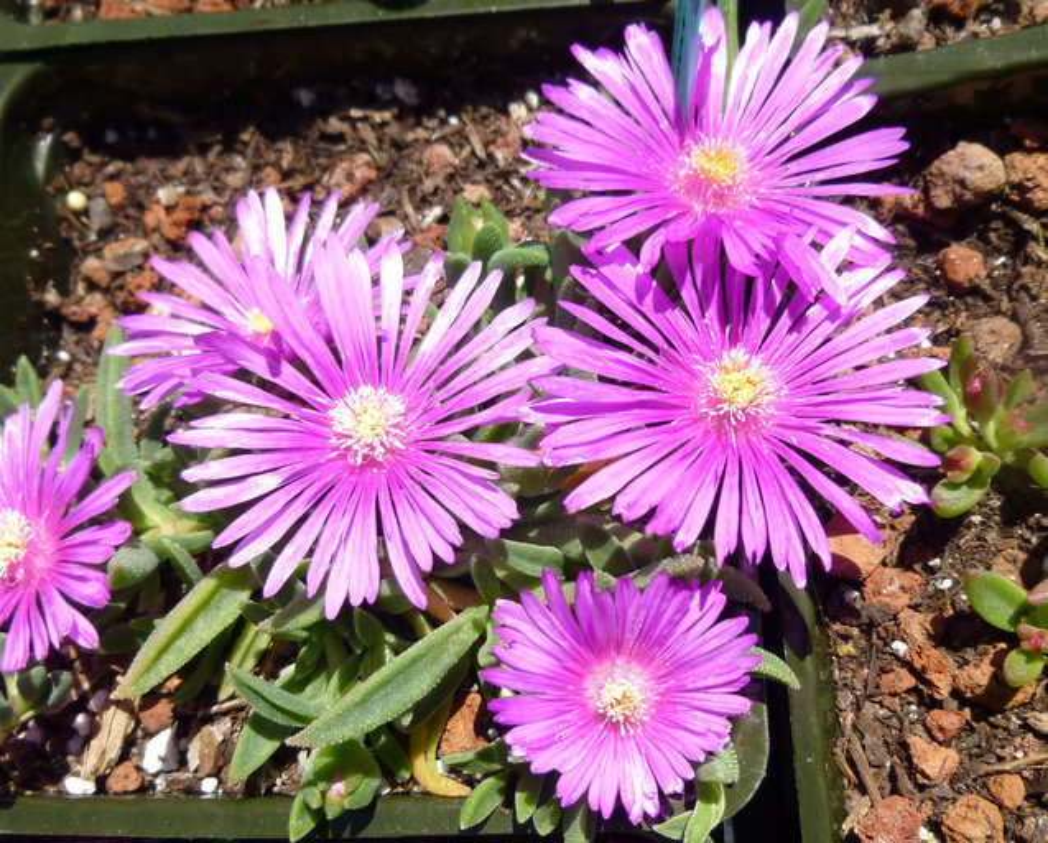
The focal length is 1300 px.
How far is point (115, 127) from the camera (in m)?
0.222
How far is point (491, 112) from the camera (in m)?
0.211
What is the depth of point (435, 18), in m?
0.199
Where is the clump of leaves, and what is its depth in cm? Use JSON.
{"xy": [984, 428], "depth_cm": 16.3}
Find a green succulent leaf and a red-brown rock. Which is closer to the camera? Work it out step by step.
Green succulent leaf: at (397, 684), depth ~ 15.0 cm
Red-brown rock: at (964, 178), depth ~ 17.8 cm
Comparison: 15.0 < 17.8
Answer: green succulent leaf
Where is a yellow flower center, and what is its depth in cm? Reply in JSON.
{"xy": [736, 392], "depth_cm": 14.7}
